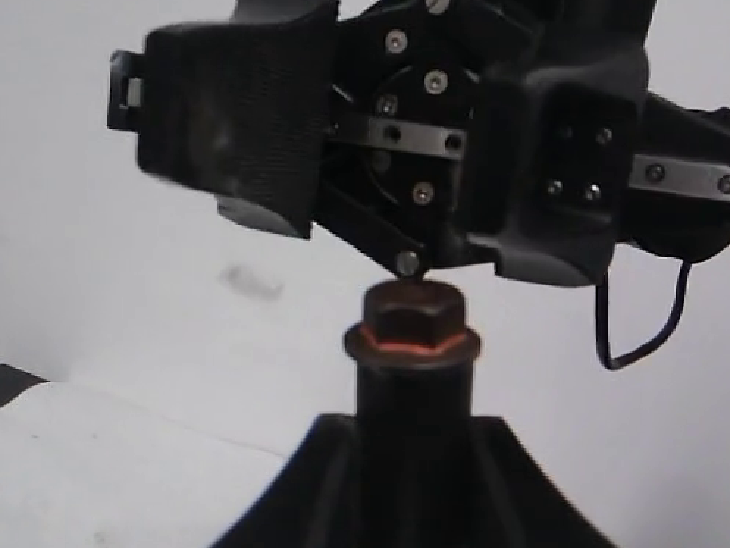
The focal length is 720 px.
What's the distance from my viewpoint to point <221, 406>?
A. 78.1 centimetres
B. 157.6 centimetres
A. 78.1 centimetres
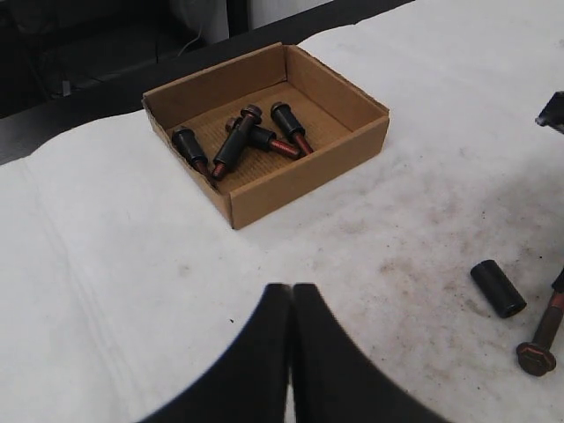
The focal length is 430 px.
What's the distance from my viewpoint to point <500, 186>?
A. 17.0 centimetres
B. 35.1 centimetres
B. 35.1 centimetres
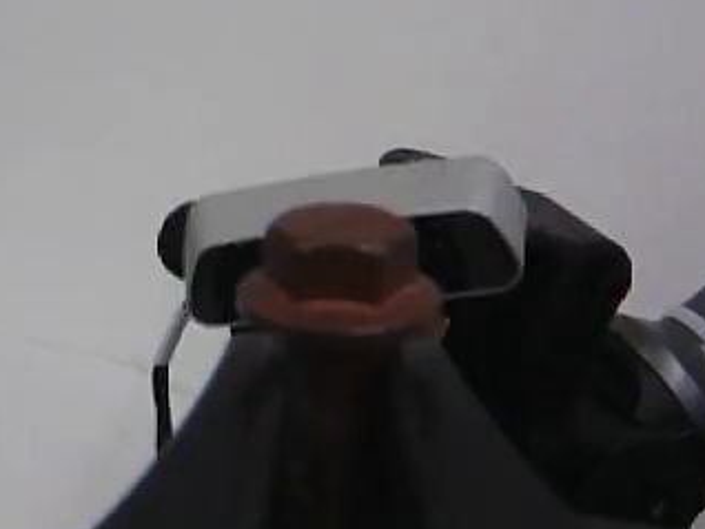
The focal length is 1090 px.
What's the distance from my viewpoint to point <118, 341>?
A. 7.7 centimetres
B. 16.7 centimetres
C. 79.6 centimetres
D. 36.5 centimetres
C. 79.6 centimetres
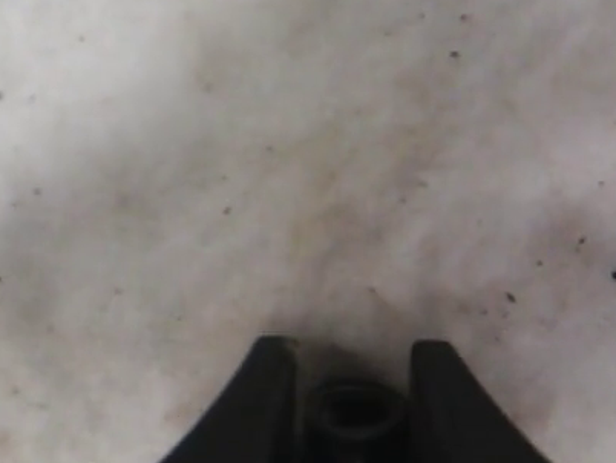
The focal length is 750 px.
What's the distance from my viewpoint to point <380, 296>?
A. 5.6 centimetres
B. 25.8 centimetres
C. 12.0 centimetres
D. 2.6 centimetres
C. 12.0 centimetres
